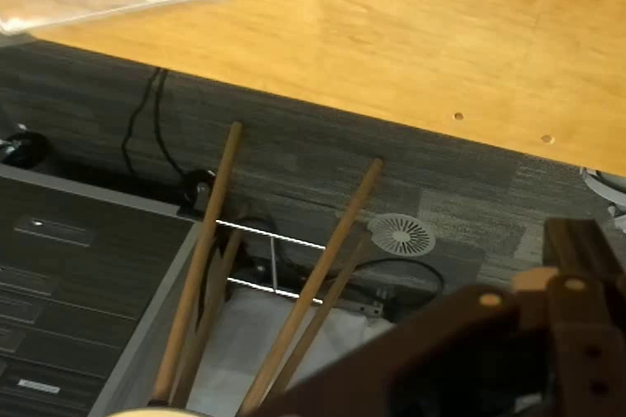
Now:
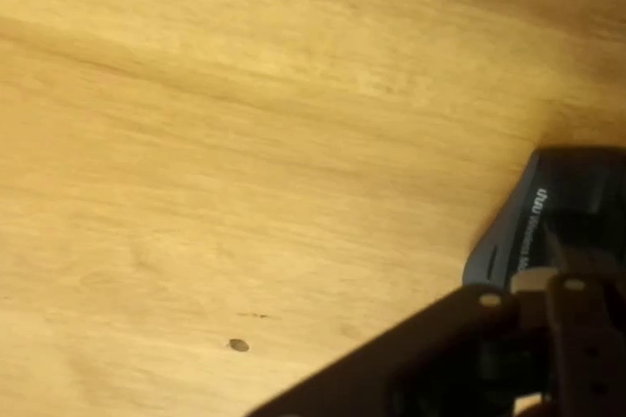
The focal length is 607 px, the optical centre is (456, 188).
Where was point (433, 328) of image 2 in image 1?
on the gripper
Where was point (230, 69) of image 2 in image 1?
out of view
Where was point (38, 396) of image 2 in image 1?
[289, 37]
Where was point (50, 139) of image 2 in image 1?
out of view
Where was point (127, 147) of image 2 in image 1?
out of view
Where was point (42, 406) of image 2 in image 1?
[289, 47]
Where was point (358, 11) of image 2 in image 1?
out of view
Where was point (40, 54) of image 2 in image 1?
out of view
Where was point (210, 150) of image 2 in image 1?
out of view
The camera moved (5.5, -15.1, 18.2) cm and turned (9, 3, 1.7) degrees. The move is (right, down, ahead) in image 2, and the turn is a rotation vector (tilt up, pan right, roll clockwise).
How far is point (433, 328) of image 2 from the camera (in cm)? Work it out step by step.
Match in image 1: it moves with the camera, so can't triangulate
Depth: about 11.0 cm
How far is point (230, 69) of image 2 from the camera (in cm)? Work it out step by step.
Match in image 1: out of view, so can't triangulate
Depth: about 17.7 cm
